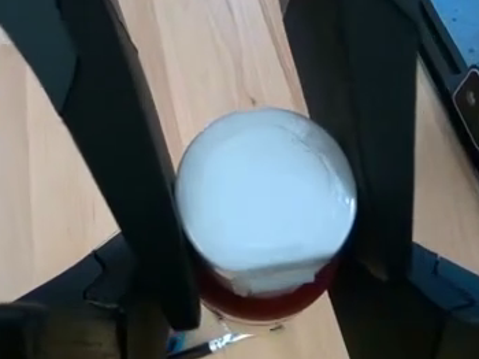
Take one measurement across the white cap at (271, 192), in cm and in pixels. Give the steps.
Actual size ≈ 3.0 cm
Edges: (202, 256), (330, 138)
Size in the image = sqrt((330 - 202)^2 + (256 - 138)^2) = 174 px
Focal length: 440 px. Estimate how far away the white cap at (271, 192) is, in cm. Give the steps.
Depth = focal length * actual size / size in the image = 440 * 3.0 / 174 = 7.6 cm
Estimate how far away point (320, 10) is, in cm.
7.7
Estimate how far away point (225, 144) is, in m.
0.073
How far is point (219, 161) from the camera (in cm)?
7.2
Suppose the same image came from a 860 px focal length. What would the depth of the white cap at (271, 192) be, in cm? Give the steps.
Depth = focal length * actual size / size in the image = 860 * 3.0 / 174 = 14.8 cm
